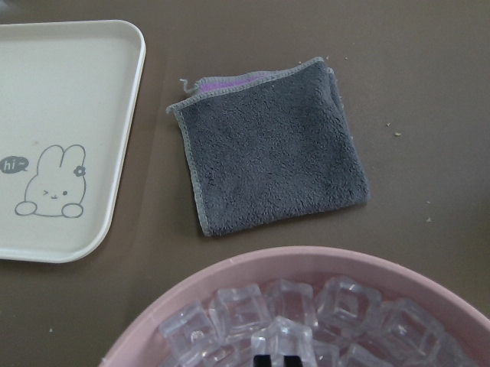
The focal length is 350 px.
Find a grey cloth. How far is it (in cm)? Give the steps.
Location: (271, 154)
Edge pixels: (190, 172), (347, 127)
Size in the image = sqrt((347 - 190)^2 + (172 - 127)^2) = 163 px
Physical size: about 12.1 cm
Depth = focal length * physical size / size in the image = 350 * 12.1 / 163 = 26.0 cm
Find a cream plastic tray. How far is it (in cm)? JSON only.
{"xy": [70, 74], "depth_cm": 32.7}
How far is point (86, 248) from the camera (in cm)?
26.2
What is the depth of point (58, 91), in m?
0.323
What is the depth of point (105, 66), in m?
0.325
